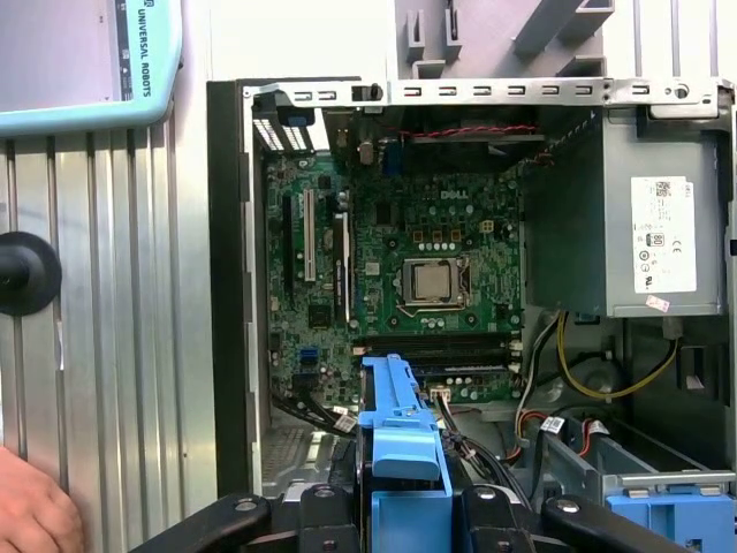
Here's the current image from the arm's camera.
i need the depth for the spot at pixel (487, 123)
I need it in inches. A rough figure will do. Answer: 12 in
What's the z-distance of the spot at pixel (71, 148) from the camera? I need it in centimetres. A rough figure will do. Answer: 45 cm
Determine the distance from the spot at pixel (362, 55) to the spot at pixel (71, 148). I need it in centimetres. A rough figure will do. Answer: 30 cm
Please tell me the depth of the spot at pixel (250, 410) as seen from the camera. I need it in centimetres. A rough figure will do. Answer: 29 cm
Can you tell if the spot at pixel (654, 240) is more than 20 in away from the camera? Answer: no
